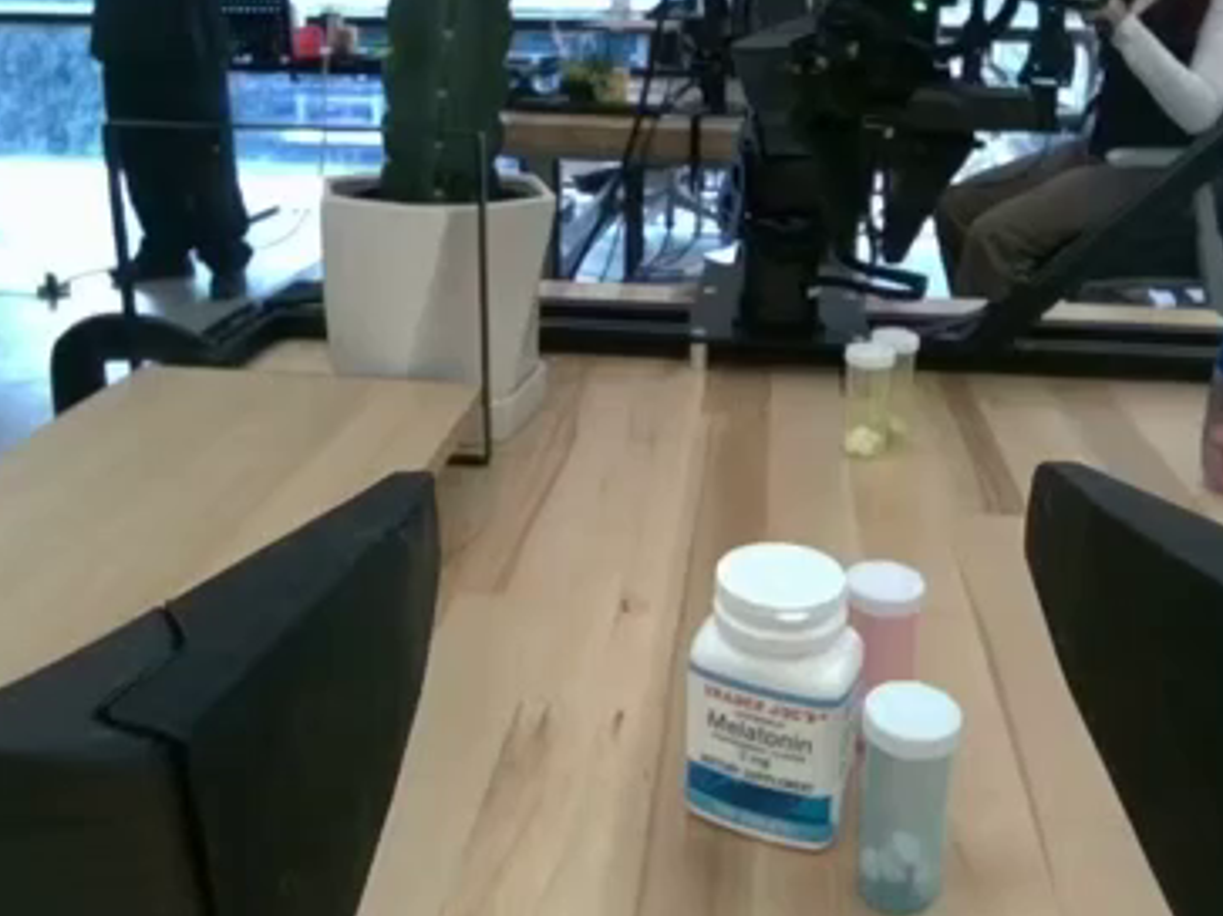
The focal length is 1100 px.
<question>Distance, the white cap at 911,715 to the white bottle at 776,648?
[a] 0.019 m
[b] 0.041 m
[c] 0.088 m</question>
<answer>b</answer>
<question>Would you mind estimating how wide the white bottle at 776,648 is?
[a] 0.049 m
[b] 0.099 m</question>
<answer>a</answer>
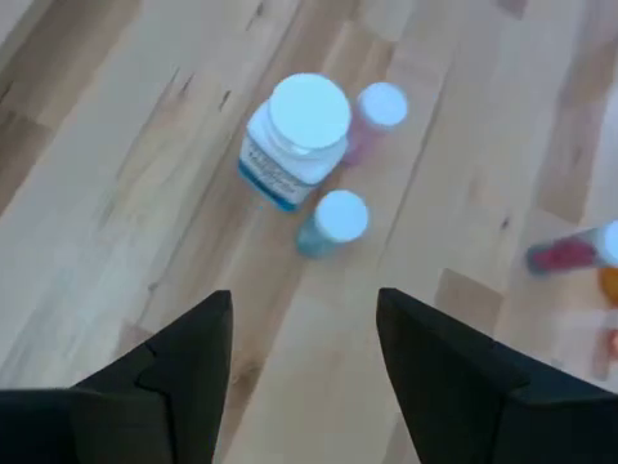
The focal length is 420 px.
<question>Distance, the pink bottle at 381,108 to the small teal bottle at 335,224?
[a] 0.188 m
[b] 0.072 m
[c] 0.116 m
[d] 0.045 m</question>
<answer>b</answer>
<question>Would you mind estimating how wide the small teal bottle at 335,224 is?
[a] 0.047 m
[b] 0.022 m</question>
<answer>b</answer>
